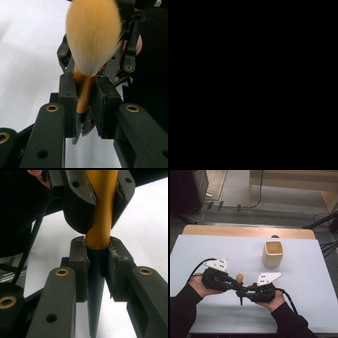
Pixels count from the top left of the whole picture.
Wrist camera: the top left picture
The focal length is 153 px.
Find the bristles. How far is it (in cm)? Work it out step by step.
Location: (92, 34)
Opposite edges: (66, 38), (120, 38)
Apparent size = 120 - 66 = 54 px
Physical size ≈ 2.8 cm
Distance = focal length × physical size / apparent size = 153 × 2.8 / 54 = 7.9 cm
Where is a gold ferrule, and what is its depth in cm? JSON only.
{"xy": [83, 94], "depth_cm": 10.3}
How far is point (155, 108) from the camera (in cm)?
30.2
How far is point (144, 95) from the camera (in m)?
0.319
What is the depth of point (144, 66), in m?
0.283
